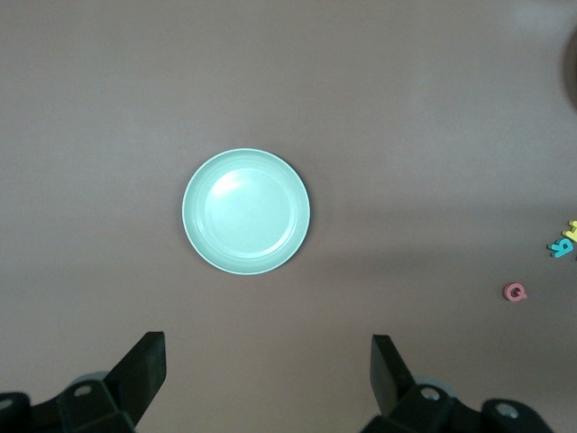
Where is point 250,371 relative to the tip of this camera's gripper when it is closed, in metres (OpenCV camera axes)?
(-0.061, 0.200, 0.441)

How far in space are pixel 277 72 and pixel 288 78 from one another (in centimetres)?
1.9

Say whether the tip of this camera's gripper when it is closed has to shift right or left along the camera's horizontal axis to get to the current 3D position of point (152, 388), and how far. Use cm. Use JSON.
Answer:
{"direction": "left", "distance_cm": 4.5}

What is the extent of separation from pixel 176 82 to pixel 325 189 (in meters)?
0.292

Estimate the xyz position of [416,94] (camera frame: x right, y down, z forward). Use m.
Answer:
(0.203, -0.205, 0.566)

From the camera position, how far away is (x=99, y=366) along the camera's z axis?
591 mm

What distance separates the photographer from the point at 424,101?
1.863ft

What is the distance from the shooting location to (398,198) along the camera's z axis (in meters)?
0.583

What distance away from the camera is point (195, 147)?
558mm

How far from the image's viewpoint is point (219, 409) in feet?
2.002

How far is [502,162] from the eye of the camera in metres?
0.586

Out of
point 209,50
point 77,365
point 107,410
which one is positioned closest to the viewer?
point 107,410

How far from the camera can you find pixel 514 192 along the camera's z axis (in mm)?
593

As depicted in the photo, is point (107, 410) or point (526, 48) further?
point (526, 48)

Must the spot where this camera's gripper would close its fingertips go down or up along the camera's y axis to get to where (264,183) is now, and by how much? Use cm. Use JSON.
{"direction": "up", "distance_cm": 12.2}

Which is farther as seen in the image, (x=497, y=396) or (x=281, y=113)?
(x=497, y=396)

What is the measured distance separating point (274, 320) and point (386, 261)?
216 millimetres

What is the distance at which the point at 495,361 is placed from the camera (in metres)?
0.626

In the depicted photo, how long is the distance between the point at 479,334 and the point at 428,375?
0.117 metres

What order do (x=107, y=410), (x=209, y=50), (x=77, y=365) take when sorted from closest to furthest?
1. (x=107, y=410)
2. (x=209, y=50)
3. (x=77, y=365)

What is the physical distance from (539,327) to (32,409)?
0.750m

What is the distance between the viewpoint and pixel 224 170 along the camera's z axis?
1.828 feet

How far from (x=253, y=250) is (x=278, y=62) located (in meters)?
0.302

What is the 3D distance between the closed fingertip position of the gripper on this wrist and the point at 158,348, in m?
0.050

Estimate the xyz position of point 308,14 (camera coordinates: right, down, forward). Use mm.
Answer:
(27, -323, 545)

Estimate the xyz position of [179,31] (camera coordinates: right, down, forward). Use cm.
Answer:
(-17.3, -29.4, 53.8)

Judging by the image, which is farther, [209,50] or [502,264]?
[502,264]
